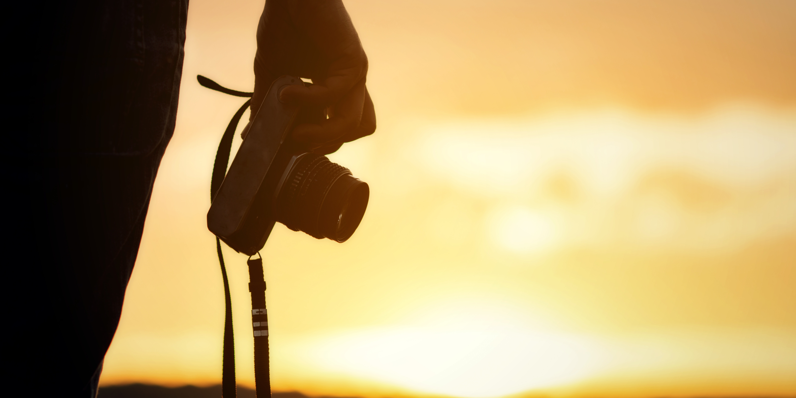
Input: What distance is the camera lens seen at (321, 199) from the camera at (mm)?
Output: Depth: 462mm.
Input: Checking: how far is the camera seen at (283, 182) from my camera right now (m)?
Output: 0.459m from the camera.
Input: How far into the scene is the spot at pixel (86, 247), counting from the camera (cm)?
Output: Around 31.7cm.
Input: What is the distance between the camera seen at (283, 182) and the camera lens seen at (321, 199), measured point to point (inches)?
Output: Close to 1.2in.
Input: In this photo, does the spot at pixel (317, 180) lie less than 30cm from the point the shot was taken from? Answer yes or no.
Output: No
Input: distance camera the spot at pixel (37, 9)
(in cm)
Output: Around 29.2cm.
